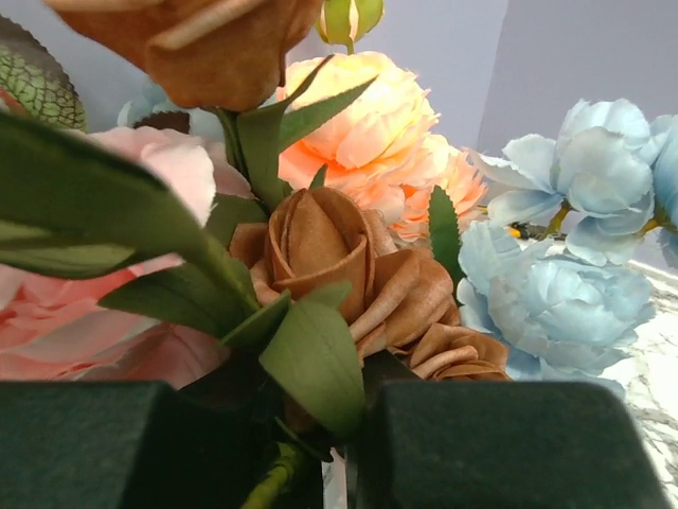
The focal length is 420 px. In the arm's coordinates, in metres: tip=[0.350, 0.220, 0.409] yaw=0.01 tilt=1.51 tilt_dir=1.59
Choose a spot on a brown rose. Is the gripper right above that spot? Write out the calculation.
Brown rose: pixel (213, 52)
Going straight down, the gripper lands at: (323, 312)
Error right in the image ≈ -0.012 m
Error up in the image ≈ 0.006 m
Image right, in the arm's axes = (cos(yaw), sin(yaw)) = (cos(0.01), sin(0.01)) = (1.000, 0.010)
Image up, in the arm's axes = (-sin(yaw), cos(yaw)) = (-0.010, 1.000)
Move = error right × image right + error up × image up = -0.012 × (1.000, 0.010) + 0.006 × (-0.010, 1.000) = (-0.012, 0.006) m
Target = tip + move = (0.350, 0.220) + (-0.012, 0.006) = (0.338, 0.226) m
Distance to move = √((-0.012)² + 0.006²) = 0.013 m
Lined up (within 0.02 m)? 0.013 < 0.02, so yes
